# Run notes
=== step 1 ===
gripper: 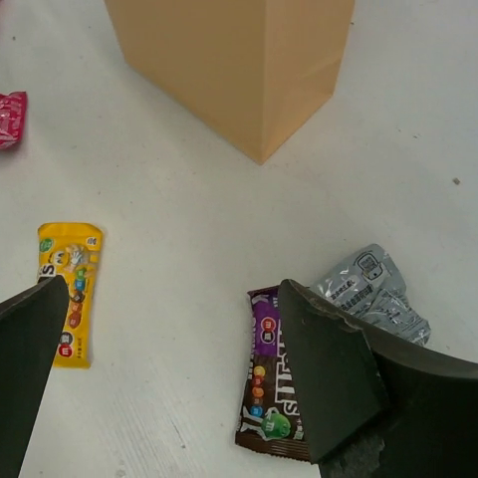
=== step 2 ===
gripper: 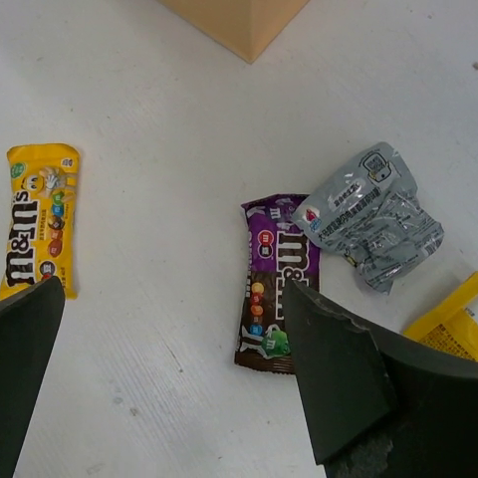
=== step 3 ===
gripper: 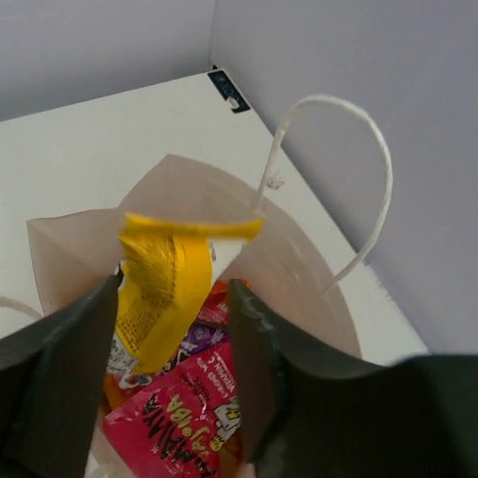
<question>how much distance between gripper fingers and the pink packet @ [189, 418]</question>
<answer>14.9 centimetres.</answer>
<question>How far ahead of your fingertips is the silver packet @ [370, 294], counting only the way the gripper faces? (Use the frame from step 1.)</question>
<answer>8.4 centimetres.</answer>
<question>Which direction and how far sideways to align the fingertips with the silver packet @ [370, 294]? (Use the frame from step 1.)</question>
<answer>15.1 centimetres to the right.</answer>
